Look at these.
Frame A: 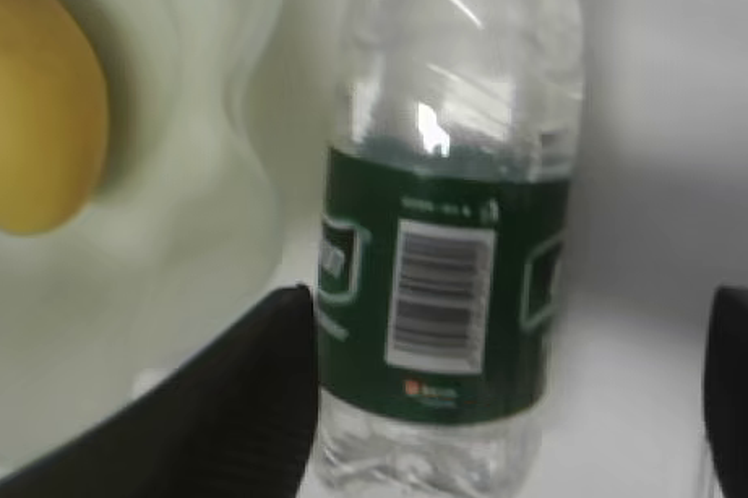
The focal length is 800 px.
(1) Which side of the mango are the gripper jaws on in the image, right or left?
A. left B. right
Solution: B. right
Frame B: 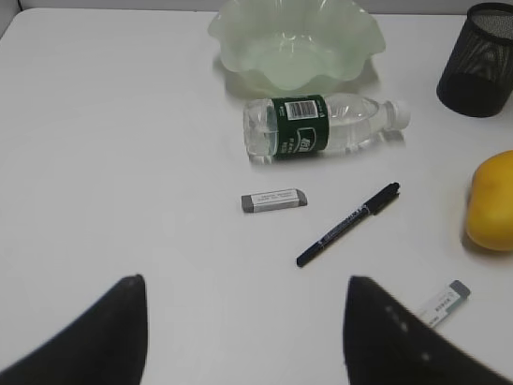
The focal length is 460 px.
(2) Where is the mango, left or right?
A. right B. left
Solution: A. right
